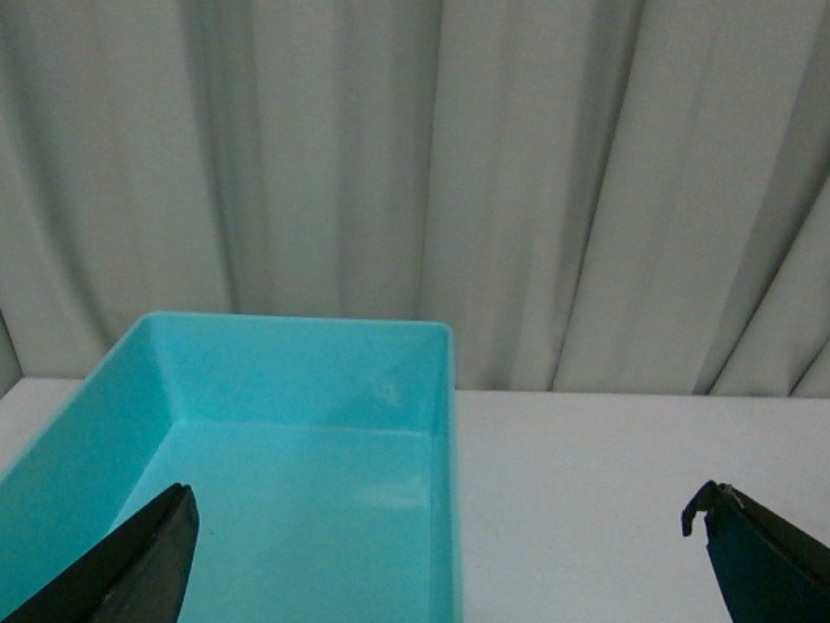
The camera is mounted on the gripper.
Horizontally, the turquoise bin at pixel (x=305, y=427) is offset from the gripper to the left.
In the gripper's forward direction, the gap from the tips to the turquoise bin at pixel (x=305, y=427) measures 14 inches.
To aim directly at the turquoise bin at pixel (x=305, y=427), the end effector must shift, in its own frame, down.
